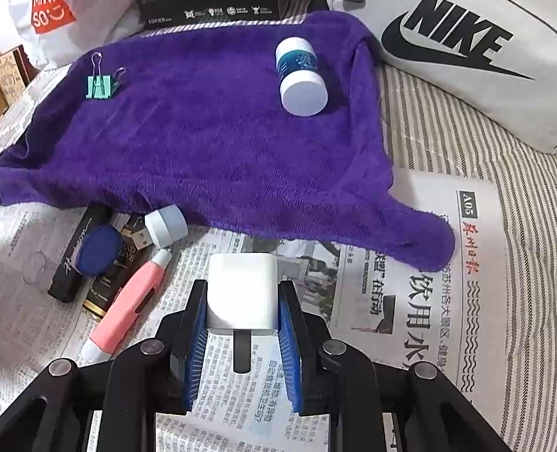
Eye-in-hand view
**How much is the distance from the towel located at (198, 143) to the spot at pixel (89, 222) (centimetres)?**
about 10.4 cm

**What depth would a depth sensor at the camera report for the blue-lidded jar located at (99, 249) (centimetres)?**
about 16.1 cm

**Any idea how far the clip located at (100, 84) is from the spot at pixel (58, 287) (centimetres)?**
about 22.7 cm

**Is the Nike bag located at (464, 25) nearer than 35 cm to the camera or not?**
yes

